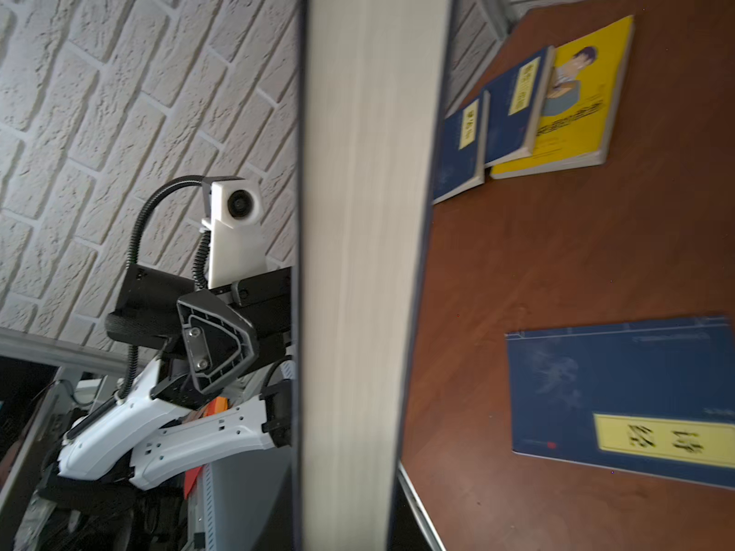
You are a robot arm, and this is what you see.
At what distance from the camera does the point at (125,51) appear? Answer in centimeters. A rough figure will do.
Approx. 46 cm.

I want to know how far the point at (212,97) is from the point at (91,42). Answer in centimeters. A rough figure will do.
Approx. 18 cm.

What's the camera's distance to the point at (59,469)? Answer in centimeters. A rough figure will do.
Approx. 37 cm.

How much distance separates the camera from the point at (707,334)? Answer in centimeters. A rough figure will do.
Approx. 30 cm.

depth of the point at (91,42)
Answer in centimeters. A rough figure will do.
Approx. 44 cm.

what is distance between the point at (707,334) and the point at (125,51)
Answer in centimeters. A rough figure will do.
Approx. 80 cm.

